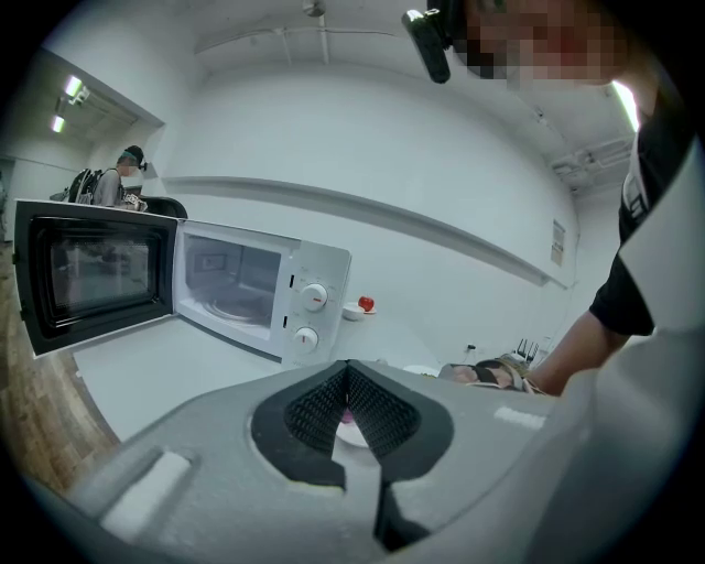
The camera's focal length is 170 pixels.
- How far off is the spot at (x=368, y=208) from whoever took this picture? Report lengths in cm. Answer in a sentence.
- The camera sees the spot at (x=368, y=208) at a depth of 133 cm.
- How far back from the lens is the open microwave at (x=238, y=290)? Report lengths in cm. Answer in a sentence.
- The photo places the open microwave at (x=238, y=290) at a depth of 52 cm.
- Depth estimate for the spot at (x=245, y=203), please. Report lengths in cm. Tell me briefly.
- The spot at (x=245, y=203) is at a depth of 131 cm.
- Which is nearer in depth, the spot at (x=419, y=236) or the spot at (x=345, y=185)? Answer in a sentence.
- From the camera's viewpoint, the closer of the spot at (x=419, y=236) and the spot at (x=345, y=185) is the spot at (x=345, y=185).
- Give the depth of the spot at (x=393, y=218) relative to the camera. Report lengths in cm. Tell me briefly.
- The spot at (x=393, y=218) sits 135 cm from the camera.
